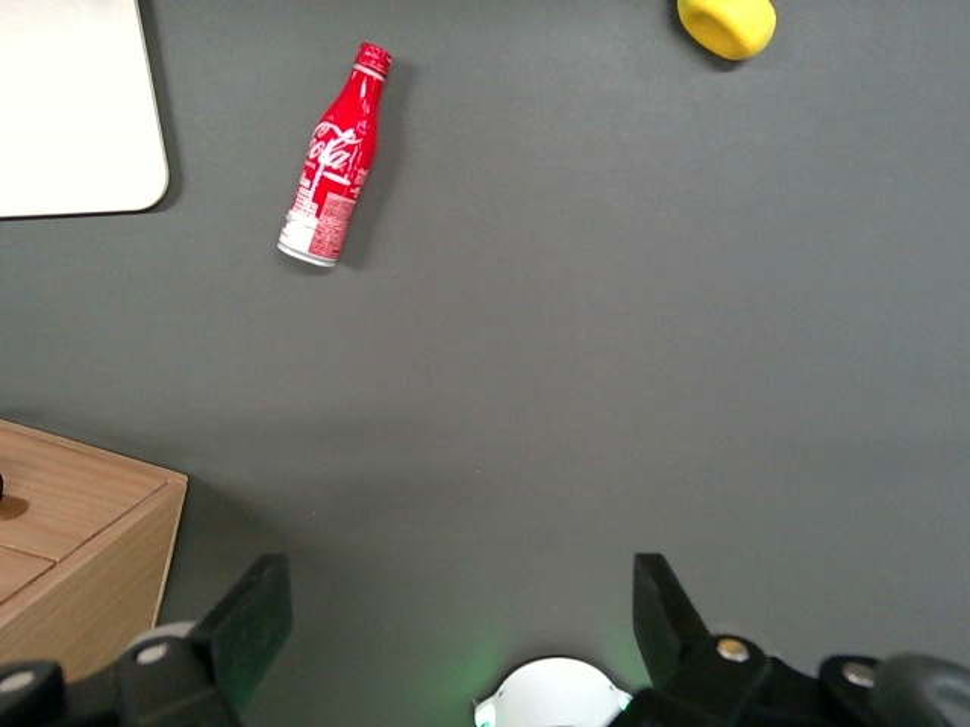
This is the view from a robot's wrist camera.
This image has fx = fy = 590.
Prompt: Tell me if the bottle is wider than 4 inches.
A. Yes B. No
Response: B

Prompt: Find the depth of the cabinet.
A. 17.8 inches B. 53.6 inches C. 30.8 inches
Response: A

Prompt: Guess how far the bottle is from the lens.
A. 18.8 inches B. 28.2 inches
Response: A

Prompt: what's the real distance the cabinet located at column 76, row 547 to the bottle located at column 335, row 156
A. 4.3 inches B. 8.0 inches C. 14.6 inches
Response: C

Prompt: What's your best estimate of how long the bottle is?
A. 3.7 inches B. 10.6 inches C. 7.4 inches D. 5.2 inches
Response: C

